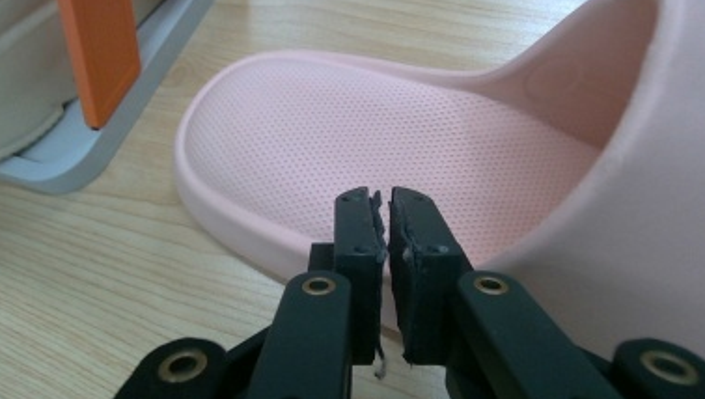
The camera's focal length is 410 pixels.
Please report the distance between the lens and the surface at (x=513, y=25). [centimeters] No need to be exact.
20 cm
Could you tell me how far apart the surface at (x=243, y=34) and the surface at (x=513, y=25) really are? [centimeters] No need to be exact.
14 cm
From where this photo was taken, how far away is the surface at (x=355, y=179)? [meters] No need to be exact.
0.15 m
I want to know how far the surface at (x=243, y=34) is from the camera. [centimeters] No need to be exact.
22 cm
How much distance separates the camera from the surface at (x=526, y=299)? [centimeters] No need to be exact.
7 cm
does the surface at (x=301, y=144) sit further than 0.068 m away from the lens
Yes
